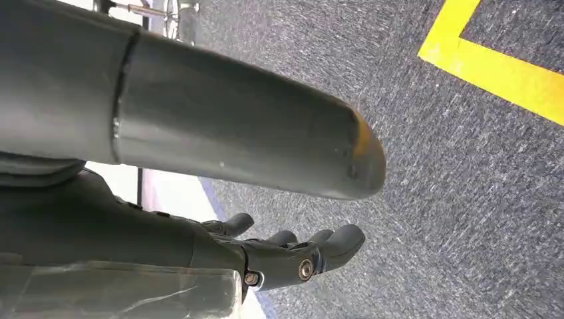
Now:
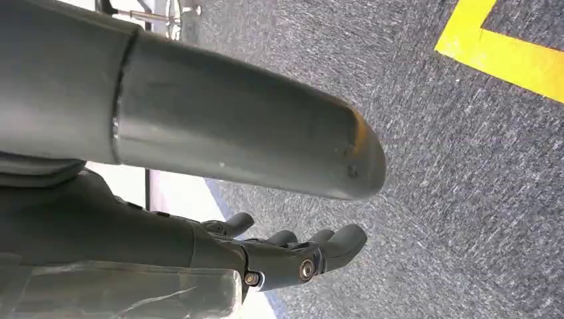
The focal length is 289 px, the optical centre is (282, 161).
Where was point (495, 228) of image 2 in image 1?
[466, 225]
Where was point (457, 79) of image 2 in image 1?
[437, 84]
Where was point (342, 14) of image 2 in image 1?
[334, 18]
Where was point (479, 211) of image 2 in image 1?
[453, 208]
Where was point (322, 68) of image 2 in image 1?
[314, 69]
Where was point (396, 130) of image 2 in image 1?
[380, 131]
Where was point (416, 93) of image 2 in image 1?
[399, 96]
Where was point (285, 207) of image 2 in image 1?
[274, 203]
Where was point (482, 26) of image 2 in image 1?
[460, 36]
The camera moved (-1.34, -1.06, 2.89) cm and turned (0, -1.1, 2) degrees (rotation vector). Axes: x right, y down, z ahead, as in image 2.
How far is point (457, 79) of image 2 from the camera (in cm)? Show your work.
Same point in image 1: (437, 84)
Lens distortion: small
With the camera's turn undone = (437, 84) rotated by (0, 1.1, -2) degrees = (441, 78)
Disparity in x = 441 - 457 = -16 px
Pixels from centre = 441 - 282 = 159 px
Depth = (focal length * move right - pixels from centre * move ahead) / disparity = (289 * (-1.34) - 159 * 2.89) / (-16) = (-387.26 - 459.51) / (-16) = -846.77 / (-16) = 52.9 cm
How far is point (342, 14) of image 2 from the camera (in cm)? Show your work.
Same point in image 1: (334, 18)
Lens distortion: small
With the camera's turn undone = (334, 18) rotated by (0, 1.1, -2) degrees = (335, 16)
Disparity in x = 335 - 342 = -7 px, too small to triangulate
Estimated depth ≈ 71.8 cm
